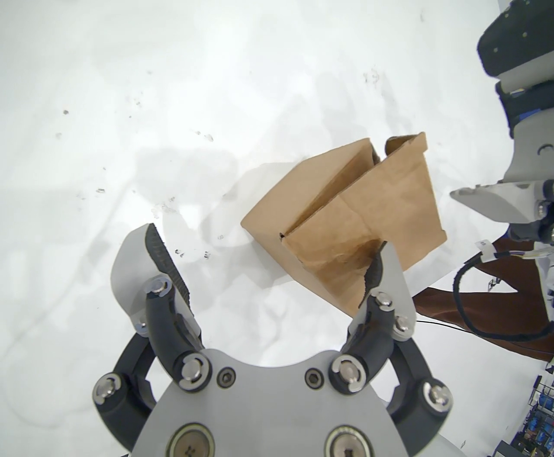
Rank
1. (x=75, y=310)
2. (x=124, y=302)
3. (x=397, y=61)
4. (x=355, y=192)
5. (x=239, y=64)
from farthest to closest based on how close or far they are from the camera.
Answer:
1. (x=397, y=61)
2. (x=239, y=64)
3. (x=75, y=310)
4. (x=355, y=192)
5. (x=124, y=302)

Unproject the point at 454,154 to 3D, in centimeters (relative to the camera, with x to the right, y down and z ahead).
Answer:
(27.2, -11.6, 28.8)

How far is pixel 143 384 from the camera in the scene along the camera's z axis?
73 mm

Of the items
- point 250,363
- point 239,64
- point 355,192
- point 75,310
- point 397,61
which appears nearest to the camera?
point 355,192

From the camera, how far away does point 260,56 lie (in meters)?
0.163

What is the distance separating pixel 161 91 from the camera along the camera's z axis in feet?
0.460

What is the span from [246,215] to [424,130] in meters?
0.260

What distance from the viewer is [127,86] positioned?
13.2 cm

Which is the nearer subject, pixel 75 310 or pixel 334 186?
pixel 334 186

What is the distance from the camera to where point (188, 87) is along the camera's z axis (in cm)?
14.7

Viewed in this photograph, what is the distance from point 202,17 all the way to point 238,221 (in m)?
0.155

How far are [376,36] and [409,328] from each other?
28.8 cm

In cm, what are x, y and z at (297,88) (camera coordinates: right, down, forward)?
(2.5, -12.9, 18.0)

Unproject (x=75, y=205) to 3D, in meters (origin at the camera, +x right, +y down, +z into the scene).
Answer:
(-0.127, -0.018, 0.130)

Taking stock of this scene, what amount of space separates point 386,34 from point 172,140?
0.854 feet

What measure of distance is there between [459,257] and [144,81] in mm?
470

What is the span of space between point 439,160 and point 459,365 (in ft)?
9.253

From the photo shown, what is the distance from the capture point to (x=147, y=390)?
73 mm

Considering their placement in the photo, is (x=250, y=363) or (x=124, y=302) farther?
(x=250, y=363)

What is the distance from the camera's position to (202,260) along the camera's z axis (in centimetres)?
16.8

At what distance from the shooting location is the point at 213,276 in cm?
17.3

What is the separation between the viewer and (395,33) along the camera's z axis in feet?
0.714

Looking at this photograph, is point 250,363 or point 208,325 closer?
point 208,325
